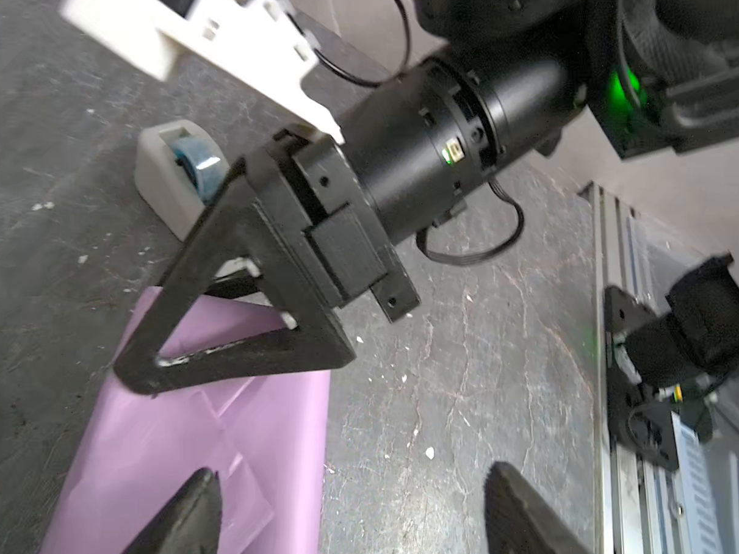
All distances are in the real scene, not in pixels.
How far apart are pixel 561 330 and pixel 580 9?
0.367 meters

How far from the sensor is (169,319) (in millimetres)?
134

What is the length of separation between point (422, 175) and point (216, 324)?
96 millimetres

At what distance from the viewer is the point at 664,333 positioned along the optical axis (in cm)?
41.7

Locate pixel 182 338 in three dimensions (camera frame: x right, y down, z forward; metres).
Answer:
(-0.070, 0.021, 0.151)

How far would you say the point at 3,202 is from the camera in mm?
282

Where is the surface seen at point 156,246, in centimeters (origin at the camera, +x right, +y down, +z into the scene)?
(-16.7, -2.3, 31.3)

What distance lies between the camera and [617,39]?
0.448 feet

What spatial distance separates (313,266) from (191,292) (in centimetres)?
4.1

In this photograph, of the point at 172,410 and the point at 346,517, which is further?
the point at 346,517

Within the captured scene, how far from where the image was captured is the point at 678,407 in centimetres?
45.1

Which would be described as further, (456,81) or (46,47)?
(46,47)

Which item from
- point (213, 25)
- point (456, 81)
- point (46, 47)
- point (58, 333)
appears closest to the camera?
point (213, 25)

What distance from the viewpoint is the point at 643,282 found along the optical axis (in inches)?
22.60

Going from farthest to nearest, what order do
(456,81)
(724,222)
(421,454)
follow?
(724,222), (421,454), (456,81)

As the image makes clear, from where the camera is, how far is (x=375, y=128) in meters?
0.148

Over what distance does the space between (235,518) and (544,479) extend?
0.302 m

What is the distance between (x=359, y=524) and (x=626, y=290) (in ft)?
1.508

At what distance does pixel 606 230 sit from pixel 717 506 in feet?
1.107

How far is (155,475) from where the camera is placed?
0.130 meters

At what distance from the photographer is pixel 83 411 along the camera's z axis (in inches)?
9.48

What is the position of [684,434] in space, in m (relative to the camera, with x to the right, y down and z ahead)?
(0.327, 0.152, 0.444)
